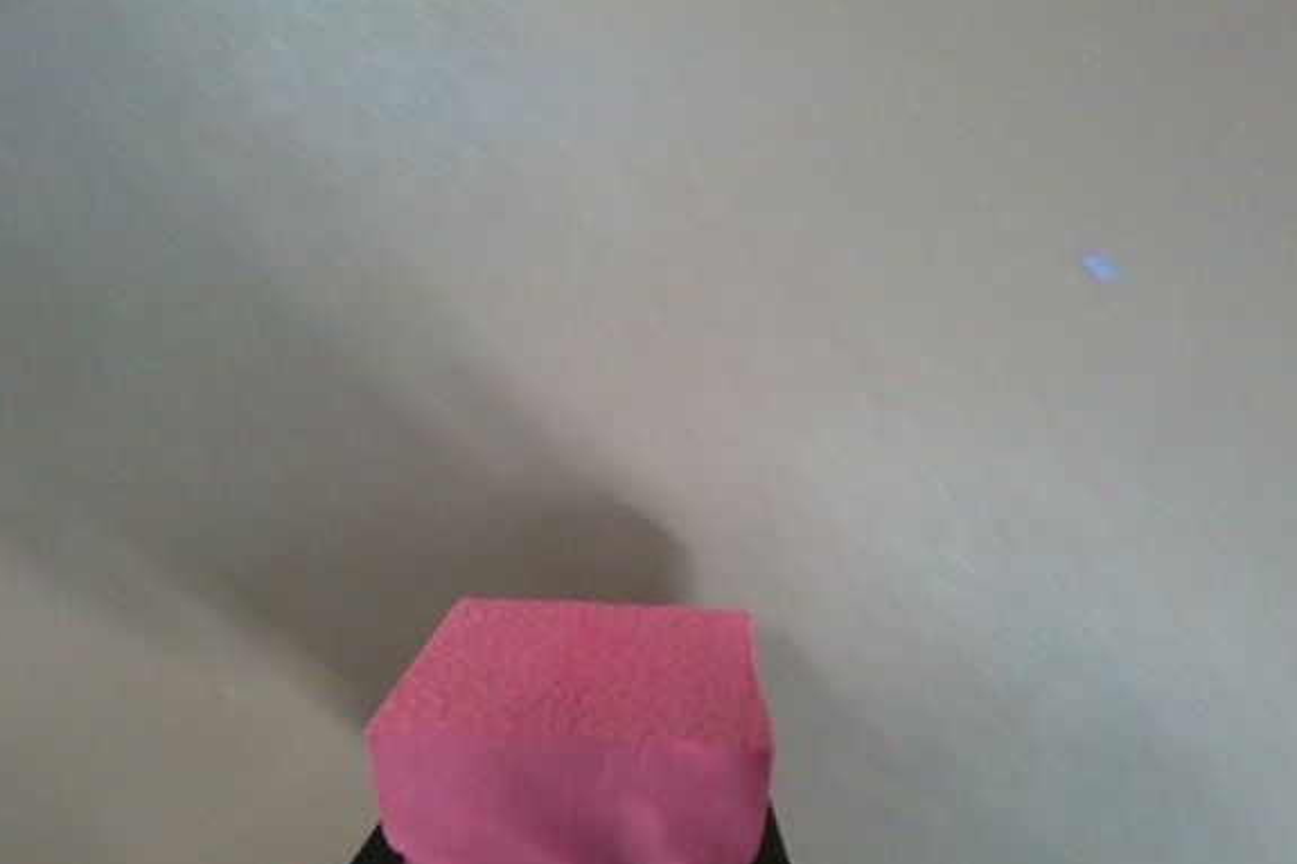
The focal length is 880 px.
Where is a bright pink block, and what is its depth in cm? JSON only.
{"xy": [574, 754], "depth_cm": 12.2}
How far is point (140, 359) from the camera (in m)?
0.19
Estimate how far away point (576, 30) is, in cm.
17.7
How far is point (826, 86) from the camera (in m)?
0.18
